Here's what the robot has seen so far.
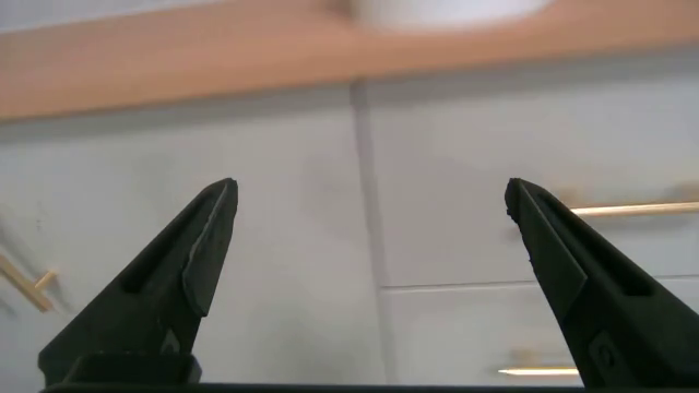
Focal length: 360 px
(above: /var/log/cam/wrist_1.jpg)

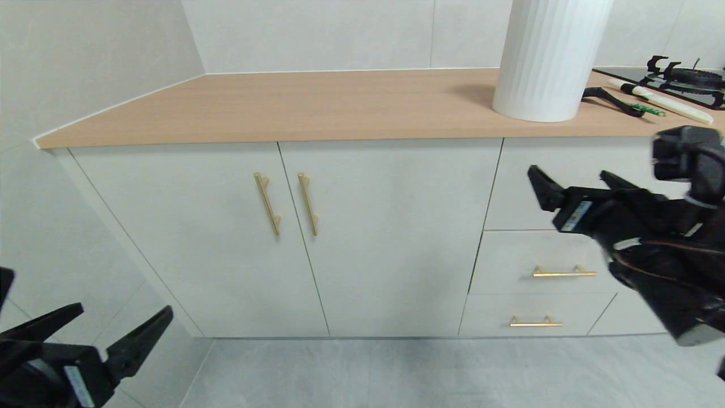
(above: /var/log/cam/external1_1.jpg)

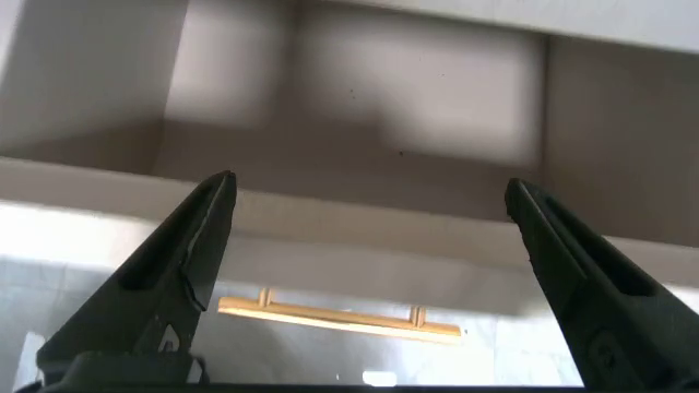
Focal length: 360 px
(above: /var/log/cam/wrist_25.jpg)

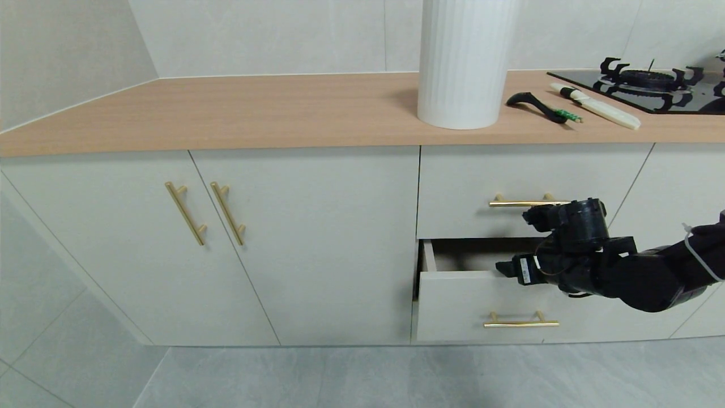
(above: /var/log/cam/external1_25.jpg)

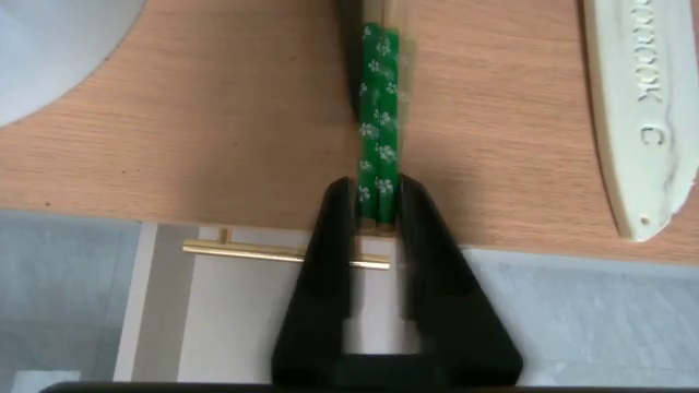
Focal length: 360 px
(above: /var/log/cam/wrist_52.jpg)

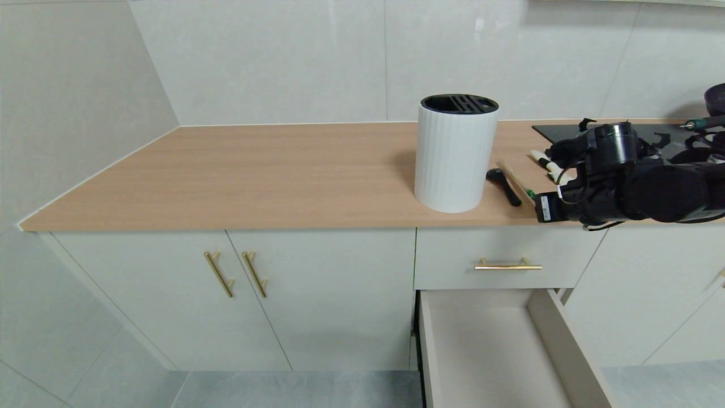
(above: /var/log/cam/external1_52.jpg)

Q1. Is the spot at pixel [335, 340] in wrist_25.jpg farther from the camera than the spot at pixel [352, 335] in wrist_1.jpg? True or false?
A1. true

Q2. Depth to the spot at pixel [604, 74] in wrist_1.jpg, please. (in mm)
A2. 236 mm

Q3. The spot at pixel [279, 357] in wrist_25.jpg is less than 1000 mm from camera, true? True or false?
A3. true

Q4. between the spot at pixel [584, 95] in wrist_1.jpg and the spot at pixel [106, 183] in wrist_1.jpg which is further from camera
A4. the spot at pixel [106, 183] in wrist_1.jpg

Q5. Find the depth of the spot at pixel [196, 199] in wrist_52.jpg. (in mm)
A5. 149 mm

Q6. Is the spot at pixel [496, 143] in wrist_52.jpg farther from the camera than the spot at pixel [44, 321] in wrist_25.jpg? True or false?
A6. false

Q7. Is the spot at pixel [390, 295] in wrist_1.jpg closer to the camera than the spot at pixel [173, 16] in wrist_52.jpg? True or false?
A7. false

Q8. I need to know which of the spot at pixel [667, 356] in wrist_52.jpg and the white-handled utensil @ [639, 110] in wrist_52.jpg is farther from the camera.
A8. the spot at pixel [667, 356] in wrist_52.jpg

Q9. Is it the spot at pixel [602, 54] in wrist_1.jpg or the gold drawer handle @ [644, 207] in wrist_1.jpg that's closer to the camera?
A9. the spot at pixel [602, 54] in wrist_1.jpg

